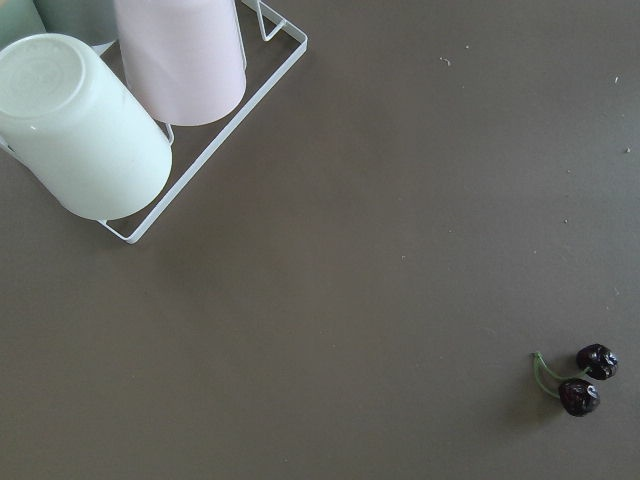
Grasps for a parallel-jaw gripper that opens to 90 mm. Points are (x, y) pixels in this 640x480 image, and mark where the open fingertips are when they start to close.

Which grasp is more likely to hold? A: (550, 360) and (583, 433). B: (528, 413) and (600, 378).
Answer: A

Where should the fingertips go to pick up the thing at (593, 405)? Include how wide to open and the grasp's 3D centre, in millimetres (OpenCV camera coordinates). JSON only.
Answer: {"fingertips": [[553, 371], [586, 416]], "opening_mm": 42, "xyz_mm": [196, 119, 364]}

